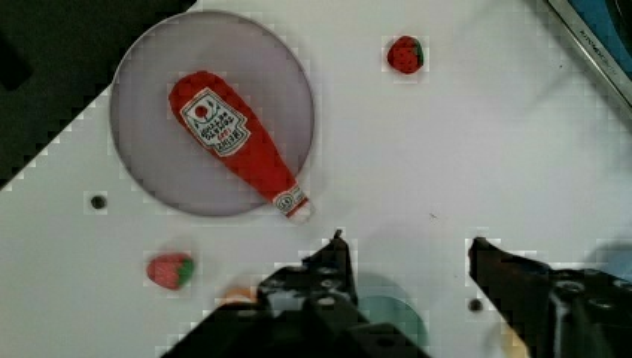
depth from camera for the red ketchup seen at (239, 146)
50.3 centimetres
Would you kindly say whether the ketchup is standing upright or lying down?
Lying down
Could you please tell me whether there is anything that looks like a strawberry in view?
Yes, there are items that look like strawberries in view.
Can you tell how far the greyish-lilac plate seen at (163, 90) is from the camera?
54.4 centimetres
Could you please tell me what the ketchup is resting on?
The ketchup is resting on a greyish-lilac plate.
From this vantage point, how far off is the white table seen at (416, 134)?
56.7 centimetres
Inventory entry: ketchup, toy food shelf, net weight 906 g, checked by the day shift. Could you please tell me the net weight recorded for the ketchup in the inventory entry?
The net weight recorded for the ketchup is 906 g.
